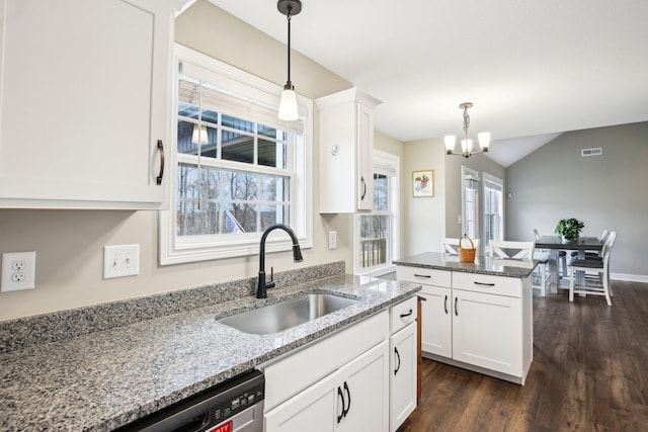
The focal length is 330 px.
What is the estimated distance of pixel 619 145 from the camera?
651 centimetres

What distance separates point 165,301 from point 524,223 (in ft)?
28.2

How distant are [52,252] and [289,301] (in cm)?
104

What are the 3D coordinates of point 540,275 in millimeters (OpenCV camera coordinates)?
(3746, 1035, 5672)

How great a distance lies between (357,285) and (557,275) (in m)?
4.93

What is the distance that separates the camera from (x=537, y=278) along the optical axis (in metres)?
5.98

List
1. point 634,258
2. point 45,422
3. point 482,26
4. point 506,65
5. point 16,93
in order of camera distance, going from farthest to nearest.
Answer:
point 634,258, point 506,65, point 482,26, point 16,93, point 45,422

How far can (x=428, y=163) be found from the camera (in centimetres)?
468

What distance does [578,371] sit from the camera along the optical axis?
2668 mm

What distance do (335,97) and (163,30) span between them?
1200 millimetres

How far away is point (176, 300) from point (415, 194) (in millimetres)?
3946

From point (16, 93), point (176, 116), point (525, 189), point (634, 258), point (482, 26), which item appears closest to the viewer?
point (16, 93)

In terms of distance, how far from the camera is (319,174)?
2.25m

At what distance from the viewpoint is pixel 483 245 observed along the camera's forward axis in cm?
668

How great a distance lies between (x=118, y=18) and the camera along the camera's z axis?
3.37ft

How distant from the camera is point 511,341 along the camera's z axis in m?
2.44

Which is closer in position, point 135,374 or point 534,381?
point 135,374

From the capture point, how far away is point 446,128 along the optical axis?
414 centimetres

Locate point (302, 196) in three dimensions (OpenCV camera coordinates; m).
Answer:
(-0.14, -0.13, 2.16)

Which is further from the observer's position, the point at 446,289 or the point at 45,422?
the point at 446,289

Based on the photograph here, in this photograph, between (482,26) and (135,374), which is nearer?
(135,374)

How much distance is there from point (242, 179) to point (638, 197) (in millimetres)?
7945

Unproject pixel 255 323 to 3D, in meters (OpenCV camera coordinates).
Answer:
(-0.33, 0.52, 1.60)
